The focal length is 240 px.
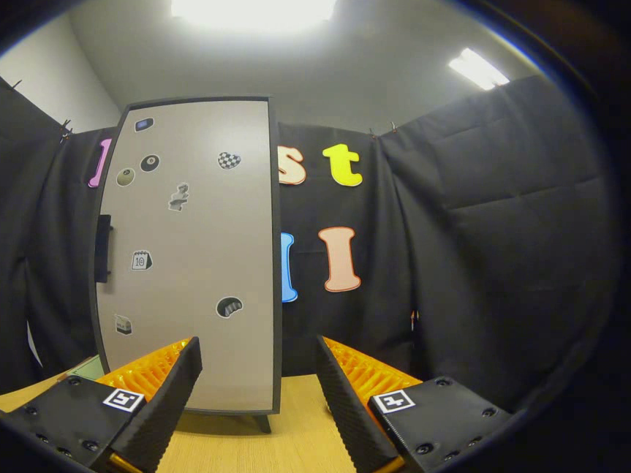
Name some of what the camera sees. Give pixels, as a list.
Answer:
- pale wooden desk (243,462)

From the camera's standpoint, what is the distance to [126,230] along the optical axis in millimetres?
329

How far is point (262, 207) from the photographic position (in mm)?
412

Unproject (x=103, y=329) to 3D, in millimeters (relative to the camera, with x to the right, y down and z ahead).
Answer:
(-393, 207, 276)

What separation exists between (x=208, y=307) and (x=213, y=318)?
24 mm

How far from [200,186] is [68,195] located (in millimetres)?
925

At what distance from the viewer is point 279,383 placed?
0.361 m

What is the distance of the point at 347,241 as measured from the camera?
105.3 centimetres

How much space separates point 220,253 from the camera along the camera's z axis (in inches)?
14.87

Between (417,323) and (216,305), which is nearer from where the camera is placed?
(216,305)

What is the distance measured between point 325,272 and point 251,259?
67.6 centimetres

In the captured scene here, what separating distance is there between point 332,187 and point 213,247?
2.687 ft

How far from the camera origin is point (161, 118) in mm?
389

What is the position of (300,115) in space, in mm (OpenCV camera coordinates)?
(-90, -1511, 2271)

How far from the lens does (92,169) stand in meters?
0.692

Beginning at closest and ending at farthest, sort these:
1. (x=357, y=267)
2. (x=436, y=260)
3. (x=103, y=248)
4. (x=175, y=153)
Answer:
(x=103, y=248), (x=175, y=153), (x=436, y=260), (x=357, y=267)

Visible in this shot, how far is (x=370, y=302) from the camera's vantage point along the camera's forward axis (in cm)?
98.6

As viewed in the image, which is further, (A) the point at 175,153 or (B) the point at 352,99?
(B) the point at 352,99
